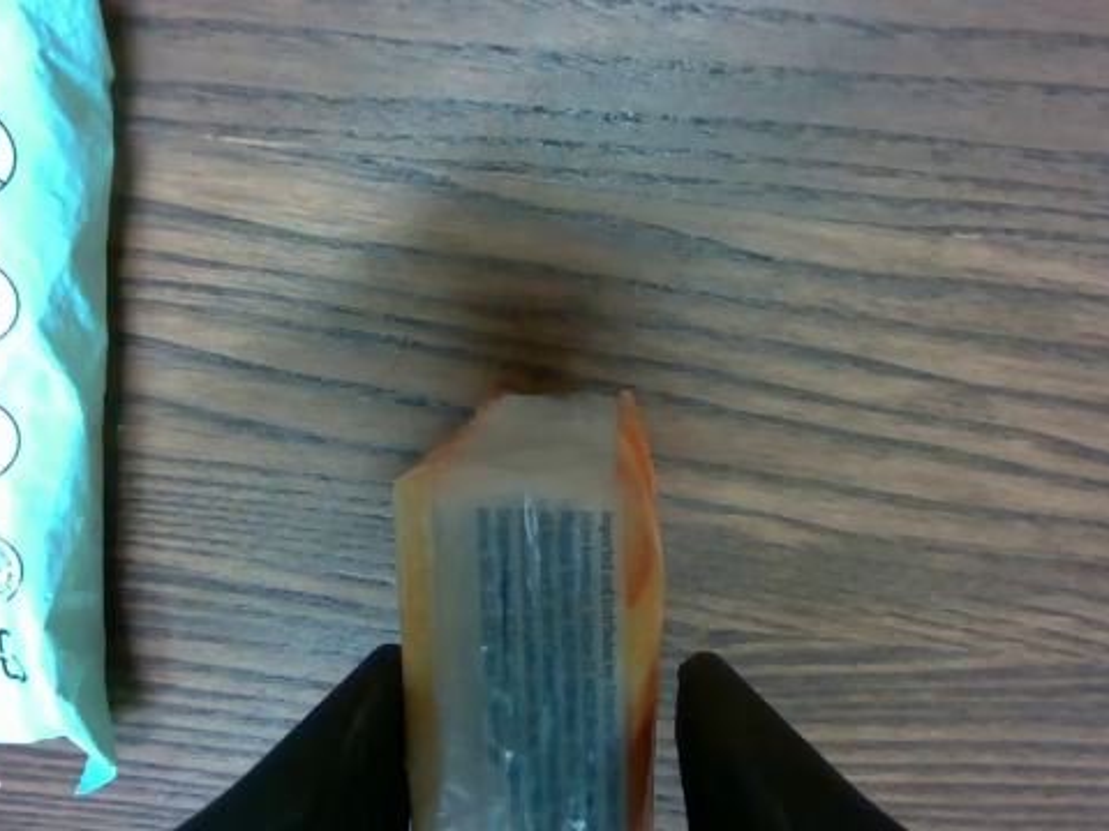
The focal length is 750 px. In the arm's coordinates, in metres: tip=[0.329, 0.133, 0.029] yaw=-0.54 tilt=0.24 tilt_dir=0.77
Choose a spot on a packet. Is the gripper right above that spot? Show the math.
Packet: pixel (527, 529)
Going straight down, the gripper lands at: (553, 686)
Error right in the image ≈ -0.003 m
Error up in the image ≈ 0.027 m
Image right, in the arm's axes = (cos(yaw), sin(yaw)) = (cos(-0.54), sin(-0.54)) = (0.858, -0.514)
Image up, in the arm's axes = (-sin(yaw), cos(yaw)) = (0.514, 0.858)
Move = error right × image right + error up × image up = -0.003 × (0.858, -0.514) + 0.027 × (0.514, 0.858) = (0.011, 0.025) m
Goal = tip + move = (0.329, 0.133) + (0.011, 0.025) = (0.340, 0.158) m
Distance to move = √(0.011² + 0.025²) = 0.027 m
Lined up (within 0.02 m)? 0.027 ≥ 0.02, so no
